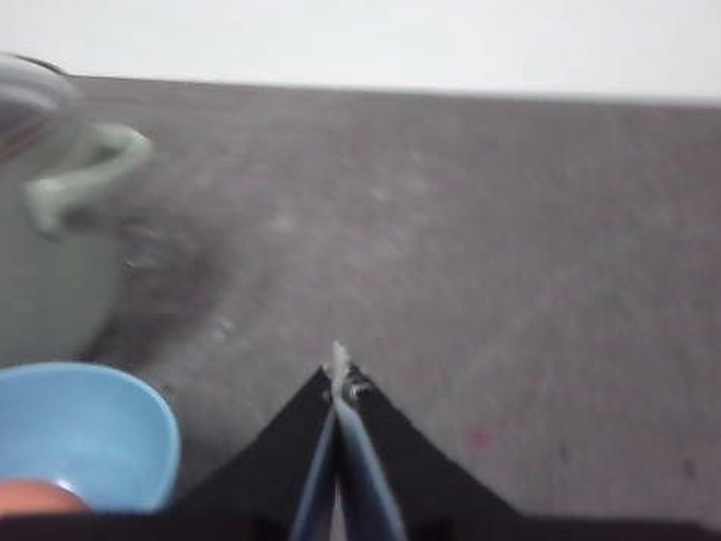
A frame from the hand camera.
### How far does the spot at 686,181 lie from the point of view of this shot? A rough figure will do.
55cm

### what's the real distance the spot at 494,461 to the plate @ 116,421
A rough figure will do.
17cm

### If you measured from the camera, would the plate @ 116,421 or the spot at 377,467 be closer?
the spot at 377,467

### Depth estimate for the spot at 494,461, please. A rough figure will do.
31cm

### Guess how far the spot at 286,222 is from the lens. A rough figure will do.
51cm

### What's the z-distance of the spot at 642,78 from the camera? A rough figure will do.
71cm

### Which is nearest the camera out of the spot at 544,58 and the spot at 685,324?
the spot at 685,324

